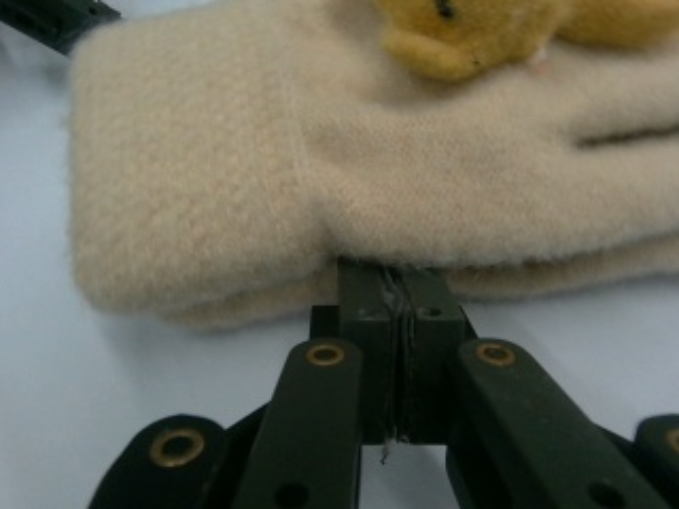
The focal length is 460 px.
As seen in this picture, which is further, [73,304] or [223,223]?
[73,304]

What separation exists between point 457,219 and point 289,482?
67 mm

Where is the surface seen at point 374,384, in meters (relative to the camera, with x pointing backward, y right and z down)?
(-0.080, 0.006, 0.023)

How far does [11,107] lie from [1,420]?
0.115m

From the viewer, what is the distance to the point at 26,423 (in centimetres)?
11.6

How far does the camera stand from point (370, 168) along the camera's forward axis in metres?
0.105

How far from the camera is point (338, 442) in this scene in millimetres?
55

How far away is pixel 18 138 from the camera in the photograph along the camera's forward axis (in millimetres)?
161

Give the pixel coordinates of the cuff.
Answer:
[194,177]

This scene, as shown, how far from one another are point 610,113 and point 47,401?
0.539 ft

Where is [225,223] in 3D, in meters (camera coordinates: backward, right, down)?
(-0.094, -0.023, -0.006)

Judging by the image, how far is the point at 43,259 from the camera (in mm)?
137

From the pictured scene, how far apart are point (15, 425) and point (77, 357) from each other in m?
0.021

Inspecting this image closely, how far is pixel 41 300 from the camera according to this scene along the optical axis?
13.1cm

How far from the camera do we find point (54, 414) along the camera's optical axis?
0.381 feet

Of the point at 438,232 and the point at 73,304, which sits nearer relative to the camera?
the point at 438,232

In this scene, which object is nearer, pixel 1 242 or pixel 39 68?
pixel 1 242

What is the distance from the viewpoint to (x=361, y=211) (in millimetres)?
98
